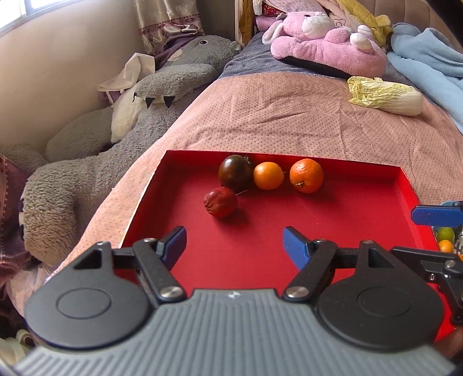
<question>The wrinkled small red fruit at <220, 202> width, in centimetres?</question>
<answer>3.3 centimetres</answer>
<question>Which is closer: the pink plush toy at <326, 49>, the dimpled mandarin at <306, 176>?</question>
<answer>The dimpled mandarin</answer>
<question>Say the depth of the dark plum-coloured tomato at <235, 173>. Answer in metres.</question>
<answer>0.237 metres</answer>
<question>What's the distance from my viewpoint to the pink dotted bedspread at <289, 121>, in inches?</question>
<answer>14.1 inches</answer>
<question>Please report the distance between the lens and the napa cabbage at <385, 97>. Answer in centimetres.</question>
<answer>37.5 centimetres</answer>
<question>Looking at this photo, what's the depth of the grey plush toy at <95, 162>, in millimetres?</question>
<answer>623 millimetres</answer>
